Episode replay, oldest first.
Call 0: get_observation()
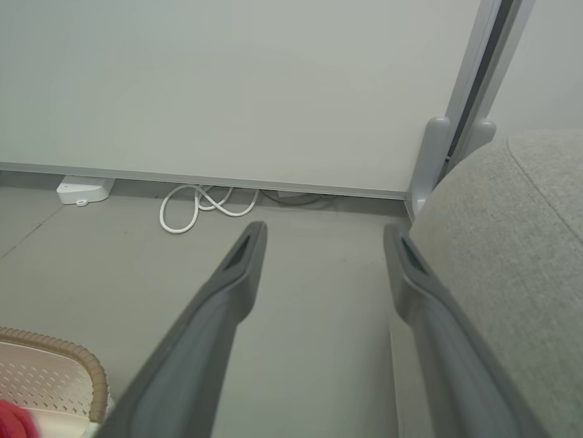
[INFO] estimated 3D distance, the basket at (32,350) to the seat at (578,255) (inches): 16.5
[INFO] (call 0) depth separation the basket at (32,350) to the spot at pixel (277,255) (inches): 11.0
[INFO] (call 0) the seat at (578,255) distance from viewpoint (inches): 4.6
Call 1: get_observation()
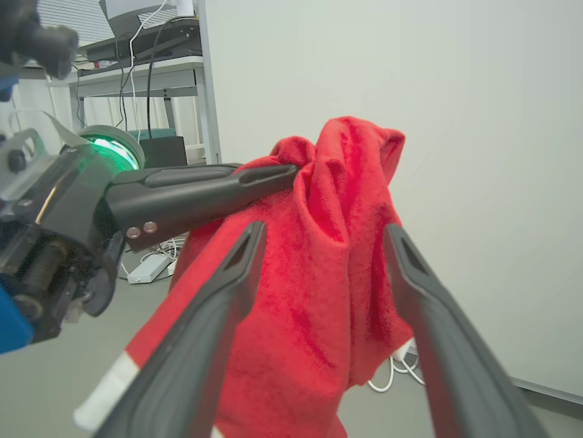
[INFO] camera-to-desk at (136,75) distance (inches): 42.6
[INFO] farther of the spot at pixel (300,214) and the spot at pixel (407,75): spot at pixel (407,75)
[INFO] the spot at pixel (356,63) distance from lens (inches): 21.9
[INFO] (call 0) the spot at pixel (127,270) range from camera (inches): 21.5
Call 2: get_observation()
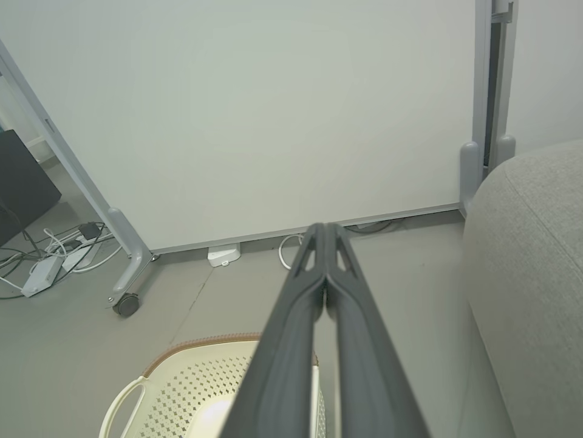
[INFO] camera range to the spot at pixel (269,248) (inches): 37.0
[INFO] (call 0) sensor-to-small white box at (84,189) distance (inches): 26.6
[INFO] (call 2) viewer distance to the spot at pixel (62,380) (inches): 29.9
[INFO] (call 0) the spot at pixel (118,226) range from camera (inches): 24.8
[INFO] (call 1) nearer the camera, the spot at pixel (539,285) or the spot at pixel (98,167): spot at pixel (98,167)
